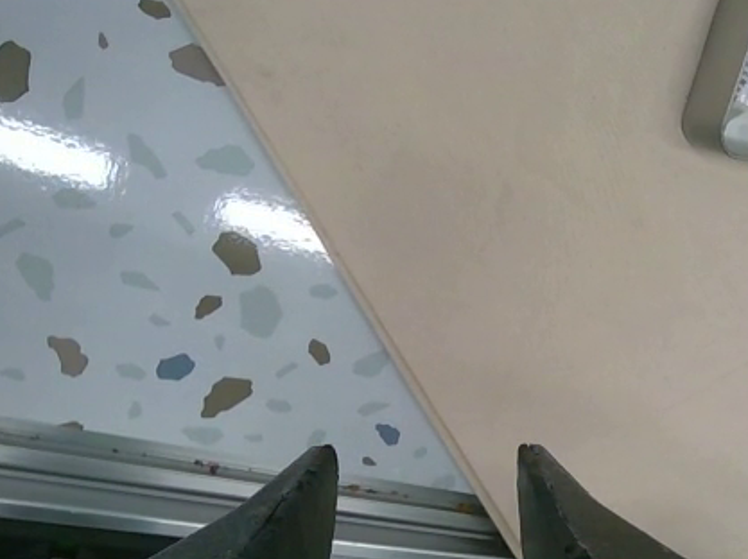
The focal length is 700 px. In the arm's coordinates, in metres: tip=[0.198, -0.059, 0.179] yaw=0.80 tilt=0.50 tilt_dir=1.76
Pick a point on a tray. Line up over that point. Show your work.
Tray: at (707, 81)
Spot straight below the gripper: (325, 232)
Gap right in the picture ≈ 0.170 m
Gap up in the picture ≈ 0.058 m
Picture right, in the arm's axes = (cos(yaw), sin(yaw)) = (cos(0.80), sin(0.80)) = (0.697, 0.717)
Picture up, in the arm's axes = (-sin(yaw), cos(yaw)) = (-0.717, 0.697)
Move = gap right · picture right + gap up · picture up = 0.170 · (0.697, 0.717) + 0.058 · (-0.717, 0.697) = (0.077, 0.162) m
Goal = tip + move = (0.198, -0.059) + (0.077, 0.162) = (0.275, 0.103) m
Distance to move = √(0.077² + 0.162²) = 0.179 m
Lined up before the move (within 0.02 m)? 0.179 ≥ 0.02, so no
